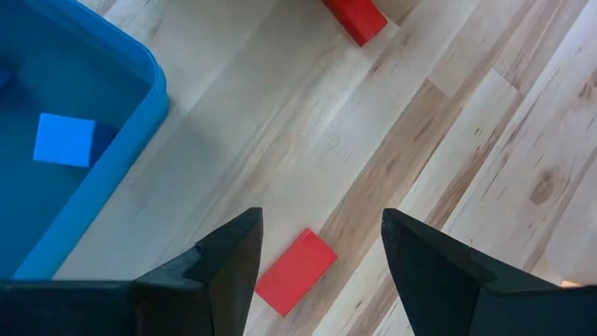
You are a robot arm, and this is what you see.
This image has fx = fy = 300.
what depth is the red block near (296, 272) at
Answer in m. 0.222
Find the depth of the spot at (44, 173). Answer in m. 0.205
Find the depth of the blue bin near (118, 163). Answer in m. 0.182
what is distance of the spot at (539, 321) to the camera
Answer in m. 0.048
Guess how far the spot at (26, 63) is from the lens. Answer in m. 0.204
Given the spot at (201, 236) and the spot at (541, 24), return the one closer to the camera. spot at (201, 236)
Tell me the distance from the viewpoint to the spot at (215, 213). Answer in m. 0.225
